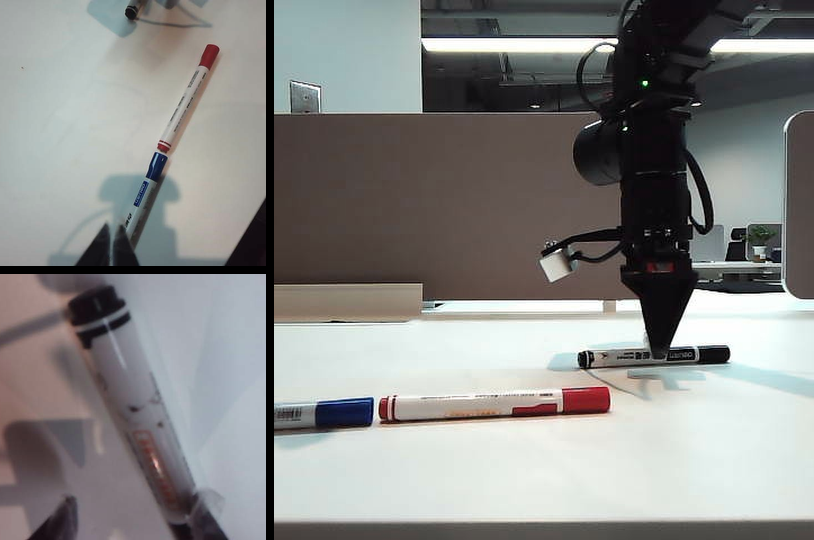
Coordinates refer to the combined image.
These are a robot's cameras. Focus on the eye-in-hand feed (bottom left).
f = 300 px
Calculate the tool-frame translation, excluding approach, that aligns the gripper with the black marker at pixel [126, 400]. [mm] Reply in plain English. The planar move that aligns the end effector with the black marker at pixel [126, 400] is 3 millimetres to the left and 28 millimetres up.
What's the approach-axis offset to the black marker at pixel [126, 400] from the fingertips in mm? Reply in plain English. Along the gripper's pointing direction, the black marker at pixel [126, 400] lies ahead of the fingertips by 14 millimetres.
